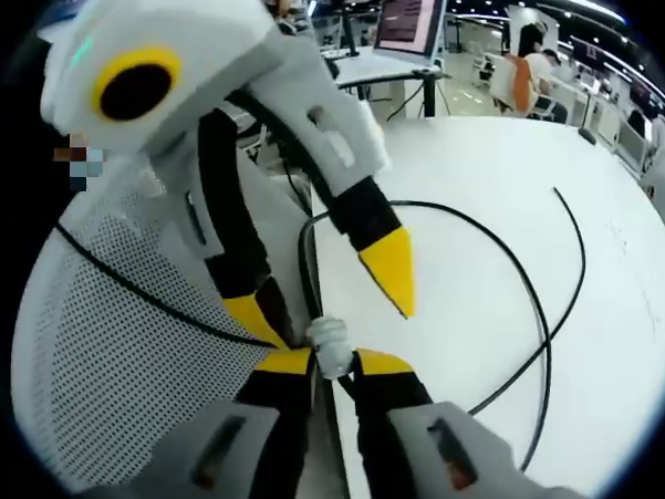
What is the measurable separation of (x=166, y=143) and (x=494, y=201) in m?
0.386

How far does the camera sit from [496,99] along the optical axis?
179.0 cm

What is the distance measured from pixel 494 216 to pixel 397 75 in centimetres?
32.6

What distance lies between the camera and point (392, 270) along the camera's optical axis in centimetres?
8.9

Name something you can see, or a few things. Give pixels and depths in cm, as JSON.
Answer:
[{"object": "gland", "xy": [329, 340], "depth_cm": 11.1}]

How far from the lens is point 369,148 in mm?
74

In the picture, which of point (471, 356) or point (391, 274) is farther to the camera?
point (471, 356)

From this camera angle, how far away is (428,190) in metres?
0.328

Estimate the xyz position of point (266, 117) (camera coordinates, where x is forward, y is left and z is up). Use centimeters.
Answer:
(7.5, 2.5, 4.9)

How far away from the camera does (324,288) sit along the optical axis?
0.262 meters

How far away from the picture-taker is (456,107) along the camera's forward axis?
2.313 m

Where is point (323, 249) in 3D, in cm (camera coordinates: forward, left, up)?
(29.6, 1.1, 0.0)

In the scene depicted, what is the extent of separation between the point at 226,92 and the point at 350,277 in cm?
22.8

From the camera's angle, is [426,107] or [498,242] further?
[426,107]

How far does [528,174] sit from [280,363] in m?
0.500

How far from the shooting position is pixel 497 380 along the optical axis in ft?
0.518

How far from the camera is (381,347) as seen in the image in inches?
8.24

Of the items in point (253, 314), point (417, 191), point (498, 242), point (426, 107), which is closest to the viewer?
point (253, 314)
